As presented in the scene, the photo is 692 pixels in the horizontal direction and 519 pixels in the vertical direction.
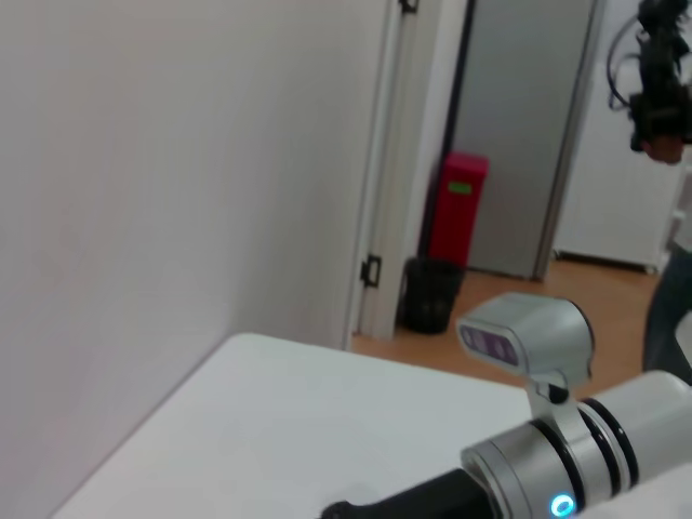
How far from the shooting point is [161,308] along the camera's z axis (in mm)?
586

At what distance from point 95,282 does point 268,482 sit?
21.6 centimetres

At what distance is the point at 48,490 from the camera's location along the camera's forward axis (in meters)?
0.473

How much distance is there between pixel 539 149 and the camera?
9.919 feet

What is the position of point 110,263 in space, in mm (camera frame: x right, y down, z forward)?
(-169, 0, 488)

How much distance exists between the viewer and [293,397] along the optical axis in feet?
2.190

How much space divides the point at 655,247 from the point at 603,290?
1.637ft

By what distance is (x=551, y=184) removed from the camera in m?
3.083

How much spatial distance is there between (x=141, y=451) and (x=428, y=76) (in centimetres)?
178.4

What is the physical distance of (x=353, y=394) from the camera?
682 millimetres

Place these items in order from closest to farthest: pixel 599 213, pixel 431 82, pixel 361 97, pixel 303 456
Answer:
pixel 303 456
pixel 361 97
pixel 431 82
pixel 599 213

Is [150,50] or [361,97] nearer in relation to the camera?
[150,50]

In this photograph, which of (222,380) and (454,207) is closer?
(222,380)

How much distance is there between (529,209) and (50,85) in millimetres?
2946

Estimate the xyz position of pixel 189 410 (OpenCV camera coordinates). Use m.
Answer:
(-0.142, 0.140, 0.627)

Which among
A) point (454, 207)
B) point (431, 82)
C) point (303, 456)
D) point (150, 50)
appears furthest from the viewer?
point (454, 207)

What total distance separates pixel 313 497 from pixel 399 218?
1810mm

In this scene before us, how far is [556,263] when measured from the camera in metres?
3.569

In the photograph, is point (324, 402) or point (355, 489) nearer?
point (355, 489)

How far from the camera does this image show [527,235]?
3175 millimetres

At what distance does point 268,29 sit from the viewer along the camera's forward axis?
0.695 meters

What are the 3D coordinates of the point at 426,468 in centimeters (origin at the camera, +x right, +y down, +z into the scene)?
(7.6, 18.1, 58.1)

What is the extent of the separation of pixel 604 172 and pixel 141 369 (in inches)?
126.92
